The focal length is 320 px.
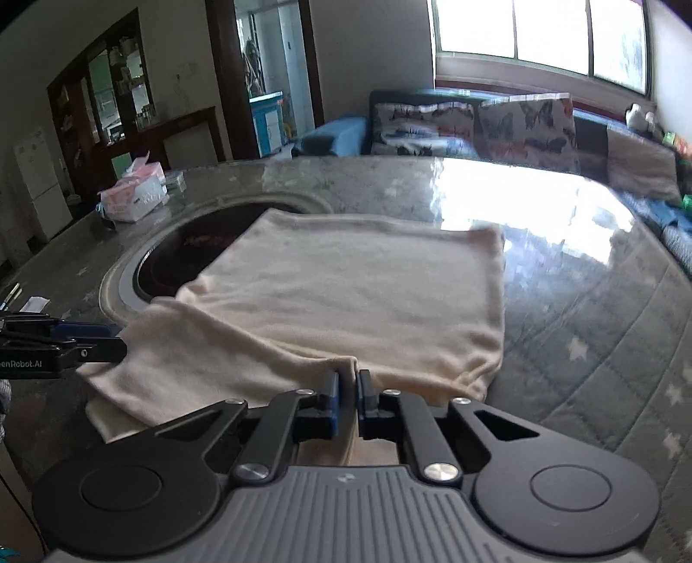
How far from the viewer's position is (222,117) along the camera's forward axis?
2.238 m

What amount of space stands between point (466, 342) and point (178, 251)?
35.9cm

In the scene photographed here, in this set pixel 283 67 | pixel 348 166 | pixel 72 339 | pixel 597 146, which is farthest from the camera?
pixel 283 67

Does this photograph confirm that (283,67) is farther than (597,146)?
Yes

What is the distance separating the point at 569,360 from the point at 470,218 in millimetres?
221

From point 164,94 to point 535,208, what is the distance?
3158mm

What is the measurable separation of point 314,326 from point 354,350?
3.9 cm

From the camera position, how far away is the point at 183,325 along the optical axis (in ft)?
0.722

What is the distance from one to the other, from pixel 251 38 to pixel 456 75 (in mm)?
2760

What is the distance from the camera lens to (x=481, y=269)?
271 millimetres

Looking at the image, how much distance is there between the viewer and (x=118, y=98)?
227.0 cm

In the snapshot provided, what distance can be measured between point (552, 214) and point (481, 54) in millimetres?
2595

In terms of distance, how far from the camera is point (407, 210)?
1.269 feet

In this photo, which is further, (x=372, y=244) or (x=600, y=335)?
(x=372, y=244)

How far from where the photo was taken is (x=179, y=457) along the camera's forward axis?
2.20 inches

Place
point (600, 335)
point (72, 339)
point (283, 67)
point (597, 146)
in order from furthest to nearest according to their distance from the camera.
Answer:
point (283, 67) > point (597, 146) > point (600, 335) > point (72, 339)

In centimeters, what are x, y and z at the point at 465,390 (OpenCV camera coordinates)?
(6.5, 4.9, 16.3)

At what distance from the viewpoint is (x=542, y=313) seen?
228mm

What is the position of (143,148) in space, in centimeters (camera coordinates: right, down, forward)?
(-173.4, -129.3, 211.9)

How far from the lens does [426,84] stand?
1717 mm

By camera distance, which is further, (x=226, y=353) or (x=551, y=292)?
(x=551, y=292)

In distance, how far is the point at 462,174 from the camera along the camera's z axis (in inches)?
18.90

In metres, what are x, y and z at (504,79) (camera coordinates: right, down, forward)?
(1.291, -1.792, 1.913)
